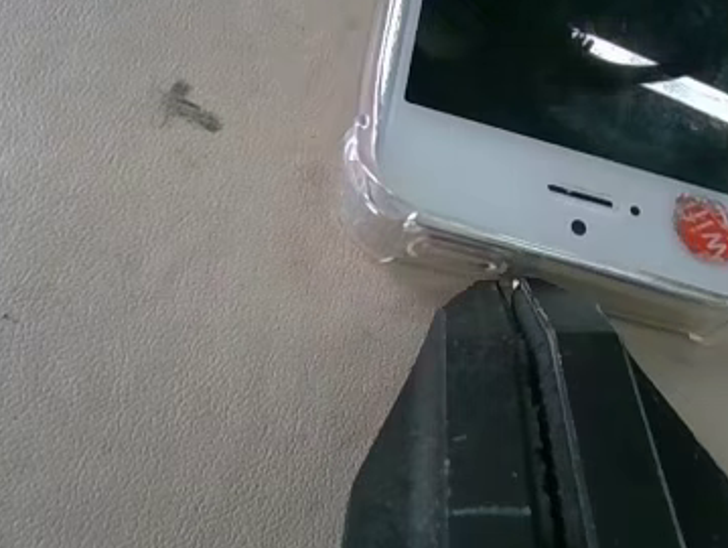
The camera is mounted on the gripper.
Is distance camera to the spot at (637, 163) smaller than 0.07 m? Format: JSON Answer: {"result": false}
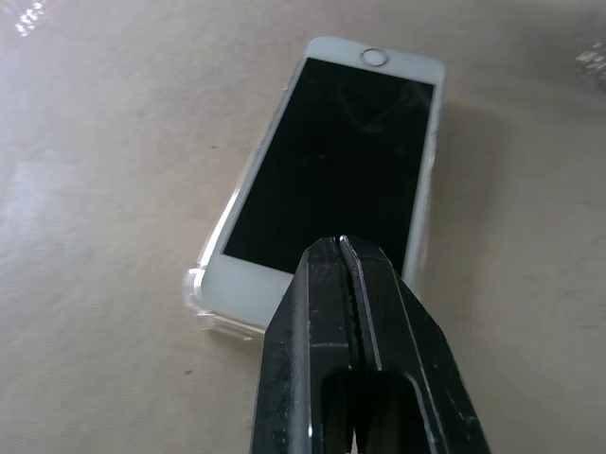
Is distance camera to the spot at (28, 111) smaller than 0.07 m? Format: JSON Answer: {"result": false}
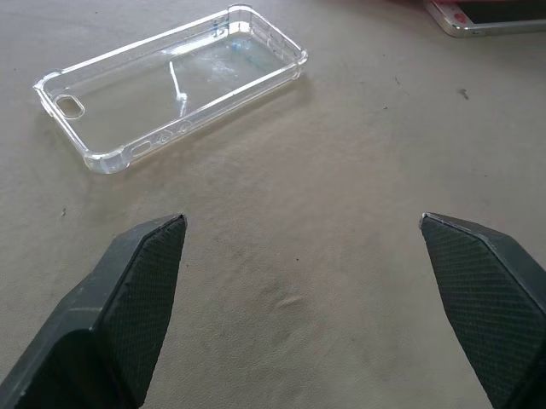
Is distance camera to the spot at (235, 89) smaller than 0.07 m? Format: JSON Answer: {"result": false}
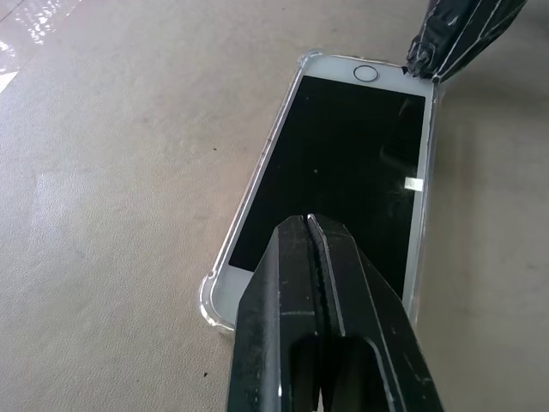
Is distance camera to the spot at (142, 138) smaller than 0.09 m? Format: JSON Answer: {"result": false}
